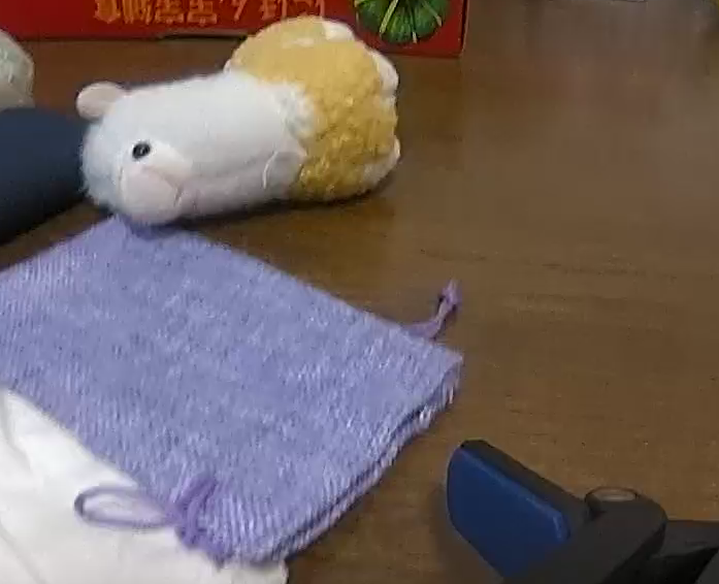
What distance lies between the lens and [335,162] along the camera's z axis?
27.5 centimetres

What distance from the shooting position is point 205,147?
25.3 cm

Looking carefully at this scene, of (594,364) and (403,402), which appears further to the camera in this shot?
(594,364)

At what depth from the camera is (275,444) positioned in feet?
0.598

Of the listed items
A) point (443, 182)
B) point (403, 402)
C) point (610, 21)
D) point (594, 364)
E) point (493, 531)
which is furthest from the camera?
point (610, 21)

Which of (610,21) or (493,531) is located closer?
(493,531)

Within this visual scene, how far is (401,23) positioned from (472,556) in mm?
349

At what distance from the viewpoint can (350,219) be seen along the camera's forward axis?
295 mm

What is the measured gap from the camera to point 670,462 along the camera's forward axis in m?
0.200

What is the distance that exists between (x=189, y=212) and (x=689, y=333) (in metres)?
0.179

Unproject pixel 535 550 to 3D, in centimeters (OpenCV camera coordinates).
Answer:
(2.7, 3.7, 10.6)

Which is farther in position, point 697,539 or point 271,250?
point 271,250

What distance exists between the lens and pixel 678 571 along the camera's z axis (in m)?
0.086

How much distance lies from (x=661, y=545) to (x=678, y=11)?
634mm

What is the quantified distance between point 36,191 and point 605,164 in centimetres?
25.1

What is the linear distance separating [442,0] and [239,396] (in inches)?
12.44

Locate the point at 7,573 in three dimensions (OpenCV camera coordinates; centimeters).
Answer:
(-7.2, 6.1, 14.3)

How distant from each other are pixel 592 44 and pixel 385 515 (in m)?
0.416

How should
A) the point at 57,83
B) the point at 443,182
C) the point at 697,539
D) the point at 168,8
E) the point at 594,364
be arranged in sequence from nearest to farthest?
the point at 697,539 < the point at 594,364 < the point at 443,182 < the point at 57,83 < the point at 168,8

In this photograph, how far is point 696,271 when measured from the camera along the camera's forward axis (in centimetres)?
27.7

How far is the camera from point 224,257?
0.258 meters

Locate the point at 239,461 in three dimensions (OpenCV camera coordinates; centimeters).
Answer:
(-2.7, 4.0, 17.6)

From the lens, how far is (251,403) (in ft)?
0.648
